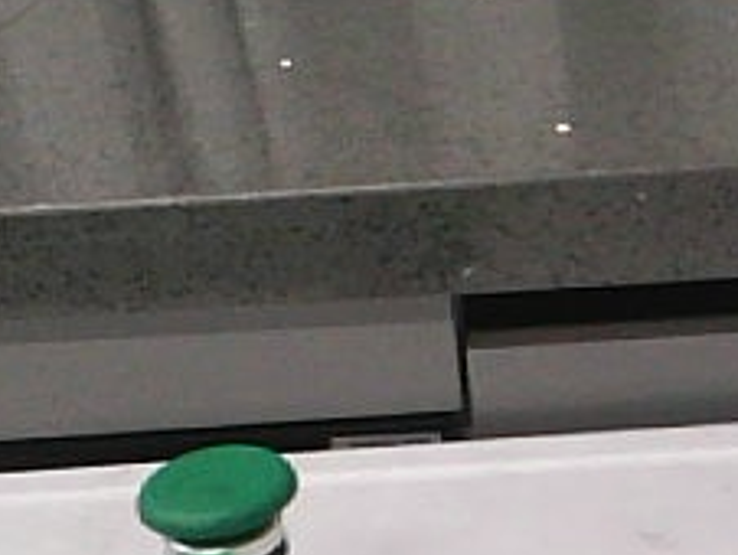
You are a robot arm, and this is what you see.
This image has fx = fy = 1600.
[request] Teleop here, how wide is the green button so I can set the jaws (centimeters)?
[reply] ~4 cm
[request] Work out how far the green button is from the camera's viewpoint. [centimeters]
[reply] ~39 cm
